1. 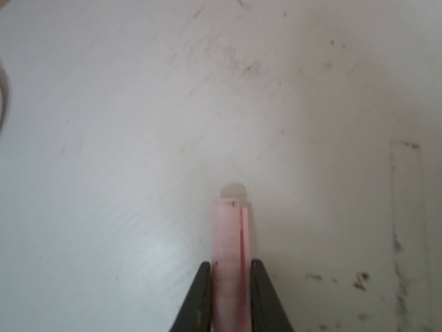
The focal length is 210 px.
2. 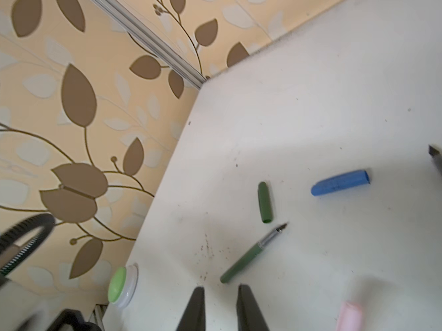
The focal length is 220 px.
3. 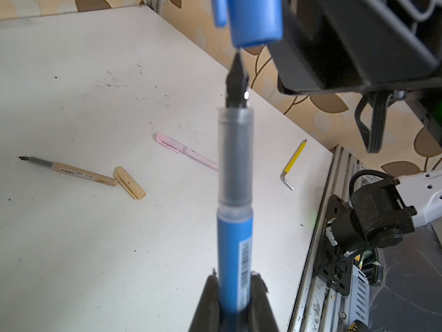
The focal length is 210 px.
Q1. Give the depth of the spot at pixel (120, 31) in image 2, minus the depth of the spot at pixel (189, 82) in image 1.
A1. 54.0 cm

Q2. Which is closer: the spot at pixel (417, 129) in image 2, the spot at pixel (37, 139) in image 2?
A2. The spot at pixel (417, 129) in image 2

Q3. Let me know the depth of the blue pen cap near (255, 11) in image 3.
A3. 4.9 cm

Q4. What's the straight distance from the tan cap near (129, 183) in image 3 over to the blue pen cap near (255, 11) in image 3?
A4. 32.1 cm

